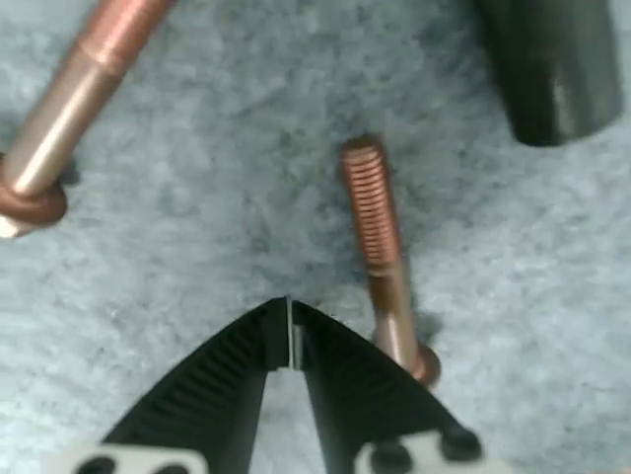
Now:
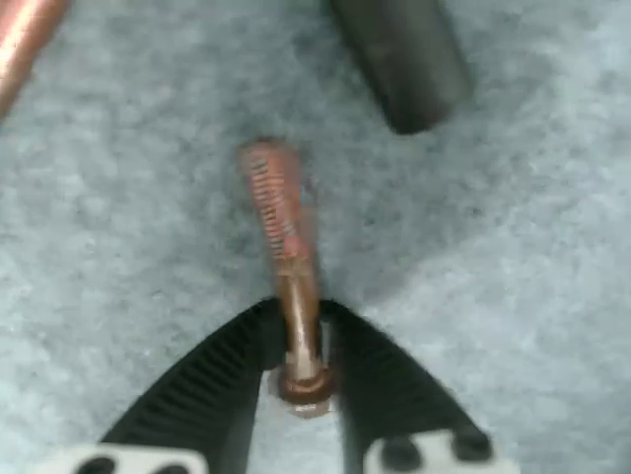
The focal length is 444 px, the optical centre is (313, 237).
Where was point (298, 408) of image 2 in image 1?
hidden
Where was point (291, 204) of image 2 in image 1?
[394, 206]
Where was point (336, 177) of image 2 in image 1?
[441, 177]
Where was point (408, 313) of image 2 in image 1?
[490, 314]
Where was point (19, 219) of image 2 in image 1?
[104, 204]
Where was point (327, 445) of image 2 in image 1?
hidden
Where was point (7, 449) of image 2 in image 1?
[67, 419]
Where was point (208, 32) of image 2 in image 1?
[329, 19]
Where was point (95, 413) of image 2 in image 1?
hidden
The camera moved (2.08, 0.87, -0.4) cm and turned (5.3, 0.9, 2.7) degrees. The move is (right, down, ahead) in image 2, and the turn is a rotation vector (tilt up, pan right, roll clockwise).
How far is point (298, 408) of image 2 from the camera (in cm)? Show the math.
In image 1: hidden, so can't triangulate
Depth by eye ~ 11.7 cm
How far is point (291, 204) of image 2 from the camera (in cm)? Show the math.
In image 1: (394, 206)
Lens distortion: small
With the camera's turn undone = (394, 206) rotated by (-5.3, -0.9, -2.7) degrees = (386, 244)
Parallax in x = 386 - 291 = 95 px
Pixels from centre = 386 - 313 = 73 px
Depth = (focal length * move right - pixels from centre * move ahead) / parallax = (444 * 2.08 - 73 * (-0.4)) / 95 = (923.52 - (-29.2)) / 95 = 952.72 / 95 = 10.0 cm
